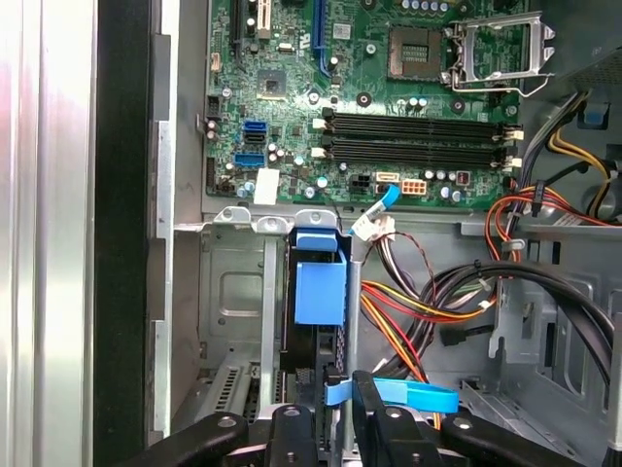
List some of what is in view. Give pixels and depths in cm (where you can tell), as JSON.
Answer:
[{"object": "flat blue cable", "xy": [408, 395]}, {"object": "disk", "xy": [320, 293], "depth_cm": 16.1}]

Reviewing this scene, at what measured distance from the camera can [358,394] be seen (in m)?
0.134

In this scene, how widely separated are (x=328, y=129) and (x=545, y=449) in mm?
243

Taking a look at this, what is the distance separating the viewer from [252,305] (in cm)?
31.6

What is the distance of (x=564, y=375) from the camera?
0.306 metres

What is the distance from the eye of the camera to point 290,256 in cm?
16.2

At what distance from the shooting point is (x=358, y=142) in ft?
0.965

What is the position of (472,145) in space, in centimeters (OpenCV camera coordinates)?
(12.8, -7.4, 30.3)

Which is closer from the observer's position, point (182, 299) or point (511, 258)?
point (182, 299)

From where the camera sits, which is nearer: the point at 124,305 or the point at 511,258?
the point at 124,305

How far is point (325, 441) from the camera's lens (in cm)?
17.1

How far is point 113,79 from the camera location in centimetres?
13.7

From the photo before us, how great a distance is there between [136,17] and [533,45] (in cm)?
27.8

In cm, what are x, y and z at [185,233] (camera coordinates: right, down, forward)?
(-5.2, -0.2, 15.8)

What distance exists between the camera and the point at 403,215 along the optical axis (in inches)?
12.44

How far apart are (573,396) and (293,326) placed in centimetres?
19.5

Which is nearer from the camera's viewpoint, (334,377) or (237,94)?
(334,377)
